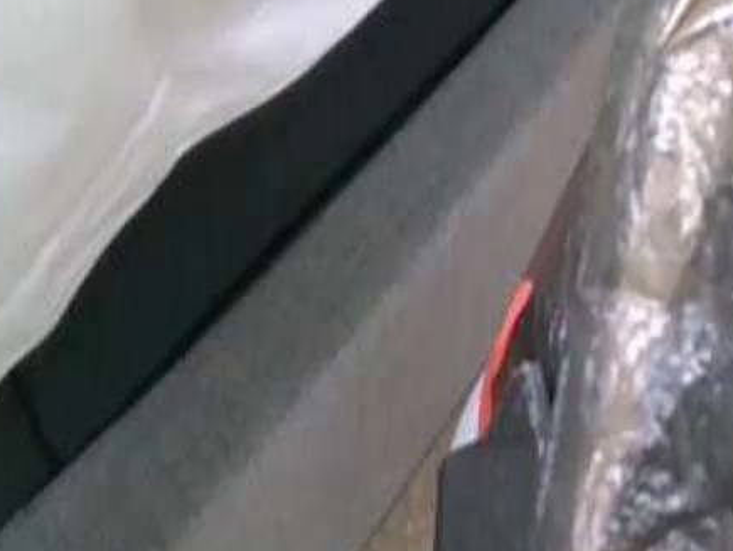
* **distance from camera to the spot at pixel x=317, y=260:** 39 cm.
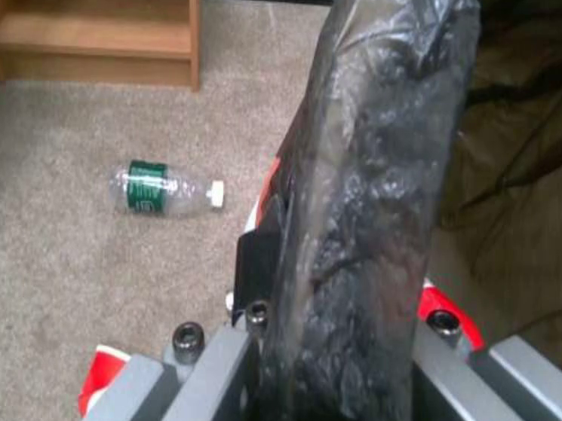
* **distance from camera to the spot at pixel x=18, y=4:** 68 cm.
